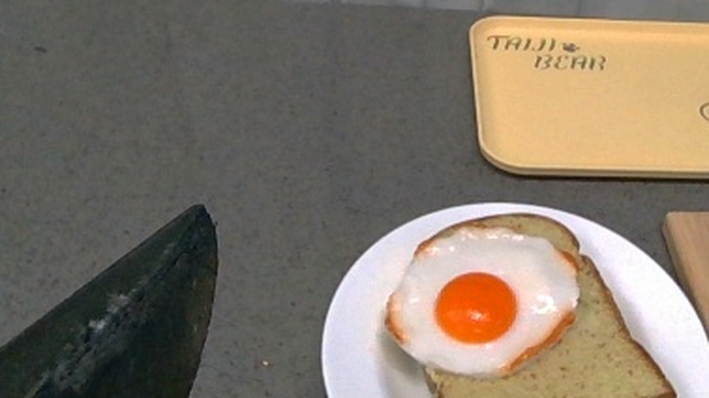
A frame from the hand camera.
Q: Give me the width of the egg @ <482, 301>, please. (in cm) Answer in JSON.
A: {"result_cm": 9}
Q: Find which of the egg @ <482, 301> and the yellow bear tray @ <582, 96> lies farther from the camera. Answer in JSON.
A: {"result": "yellow bear tray"}
